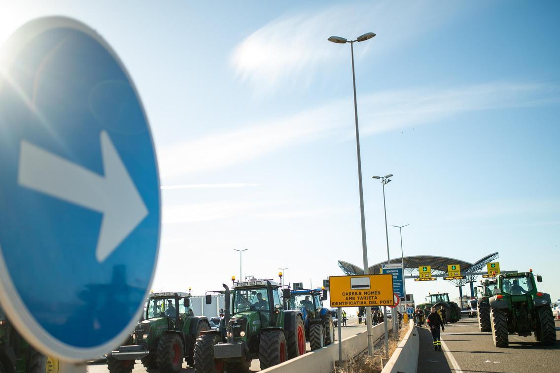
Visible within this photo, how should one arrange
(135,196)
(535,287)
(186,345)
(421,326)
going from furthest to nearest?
(421,326) → (535,287) → (186,345) → (135,196)

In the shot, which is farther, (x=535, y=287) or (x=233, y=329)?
(x=535, y=287)

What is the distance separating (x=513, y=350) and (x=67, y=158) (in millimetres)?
21458

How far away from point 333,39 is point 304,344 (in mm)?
14326

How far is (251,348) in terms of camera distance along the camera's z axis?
15.8 meters

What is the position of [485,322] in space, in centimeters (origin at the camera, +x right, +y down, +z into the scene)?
(973, 642, 2465)

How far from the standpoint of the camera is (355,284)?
16.0 m

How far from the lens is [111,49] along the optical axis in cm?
162

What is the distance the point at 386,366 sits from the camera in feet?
28.6

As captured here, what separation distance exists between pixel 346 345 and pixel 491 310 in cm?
743

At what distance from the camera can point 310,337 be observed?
2156 cm

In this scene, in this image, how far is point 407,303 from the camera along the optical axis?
2560 inches

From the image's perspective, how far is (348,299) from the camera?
15826mm

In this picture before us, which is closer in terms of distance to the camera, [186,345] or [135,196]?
[135,196]

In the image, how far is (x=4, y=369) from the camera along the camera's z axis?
1071 cm

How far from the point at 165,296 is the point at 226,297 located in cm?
350

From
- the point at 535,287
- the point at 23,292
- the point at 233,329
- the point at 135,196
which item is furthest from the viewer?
the point at 535,287

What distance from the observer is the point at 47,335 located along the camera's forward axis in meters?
1.19

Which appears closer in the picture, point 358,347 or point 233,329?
point 233,329

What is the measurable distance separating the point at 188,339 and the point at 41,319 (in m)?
19.0

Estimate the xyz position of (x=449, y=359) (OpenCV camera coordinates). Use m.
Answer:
(5.87, 6.00, 18.03)

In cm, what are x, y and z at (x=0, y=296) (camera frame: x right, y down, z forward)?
(-59, 23, 110)

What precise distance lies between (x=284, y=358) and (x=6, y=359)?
7.33 meters
